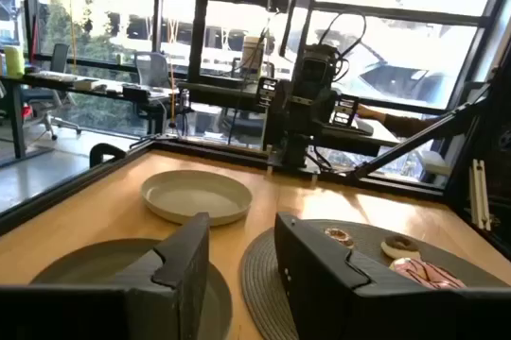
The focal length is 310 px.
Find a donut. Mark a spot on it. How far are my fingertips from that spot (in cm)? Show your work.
Where the fingertips would meet: pixel (245, 226), depth ≈ 11.0 cm
Donut: pixel (399, 248), depth ≈ 43.4 cm
Forward = object depth − fingertip depth = 43.4 − 11.0 = 32.4 cm
Right of the fingertips ≈ 25.1 cm
Down from the fingertips ≈ 8.9 cm
Straight-line distance = √(forward² + right² + down²) = √(32.4² + 25.1² + 8.9²) = 41.9 cm
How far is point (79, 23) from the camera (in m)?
3.279
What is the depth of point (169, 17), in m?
3.056
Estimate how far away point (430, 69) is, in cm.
267.0
